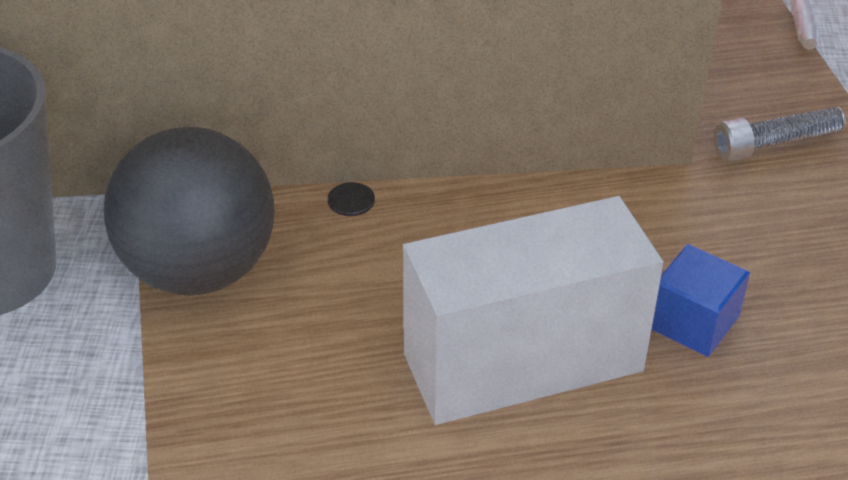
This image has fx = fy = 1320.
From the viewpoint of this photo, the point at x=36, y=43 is 525mm away.
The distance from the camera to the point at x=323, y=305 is 532mm.
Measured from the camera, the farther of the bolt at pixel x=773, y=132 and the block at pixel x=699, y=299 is the bolt.
